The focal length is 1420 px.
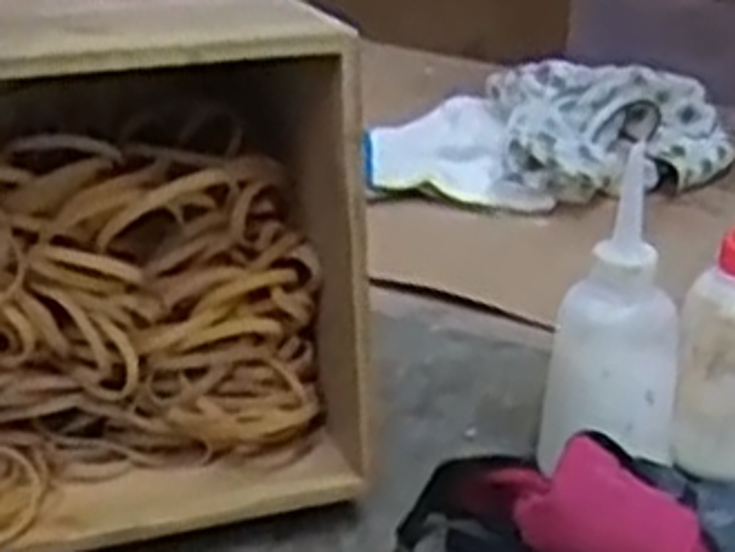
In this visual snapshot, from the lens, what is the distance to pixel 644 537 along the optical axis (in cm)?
54.8

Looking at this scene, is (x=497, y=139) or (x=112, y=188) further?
(x=497, y=139)

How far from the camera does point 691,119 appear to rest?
1061 mm

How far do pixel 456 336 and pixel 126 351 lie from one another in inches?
9.98

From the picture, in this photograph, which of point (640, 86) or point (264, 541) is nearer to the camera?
point (264, 541)

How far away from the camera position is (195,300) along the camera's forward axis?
2.061 feet

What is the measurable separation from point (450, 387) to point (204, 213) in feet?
0.596

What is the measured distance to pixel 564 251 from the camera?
1.006 meters

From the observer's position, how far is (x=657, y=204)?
1.017 meters

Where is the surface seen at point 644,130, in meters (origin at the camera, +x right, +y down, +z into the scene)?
(0.204, -0.107, 1.042)

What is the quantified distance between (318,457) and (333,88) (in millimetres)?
170

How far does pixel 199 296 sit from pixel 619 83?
0.479 meters

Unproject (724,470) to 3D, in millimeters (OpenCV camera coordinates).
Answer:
(168, 91, 655)

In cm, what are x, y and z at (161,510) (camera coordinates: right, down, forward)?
(-8.6, 9.9, 60.8)

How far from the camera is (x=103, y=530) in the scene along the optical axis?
59.0 cm

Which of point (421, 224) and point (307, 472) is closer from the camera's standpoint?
point (307, 472)

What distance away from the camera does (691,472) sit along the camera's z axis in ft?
2.122

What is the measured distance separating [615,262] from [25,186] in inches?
9.83

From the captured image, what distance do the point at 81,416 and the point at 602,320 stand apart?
22.9 centimetres

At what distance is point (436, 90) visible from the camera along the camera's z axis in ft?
4.189

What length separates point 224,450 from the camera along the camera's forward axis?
635mm
